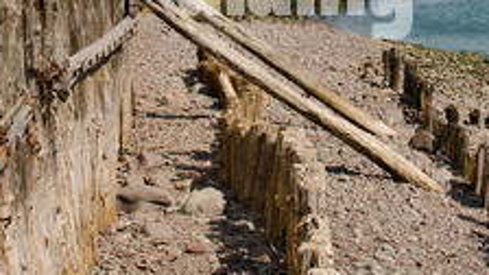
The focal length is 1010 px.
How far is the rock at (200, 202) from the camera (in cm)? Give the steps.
Edge pixels: (182, 203), (225, 203)
Actual size ≈ 37.8 cm
Size in pixels = 225 − 182 = 43 px
Distance = focal length × actual size ÷ size in pixels = 1010 × 37.8 ÷ 43 = 887.9 cm
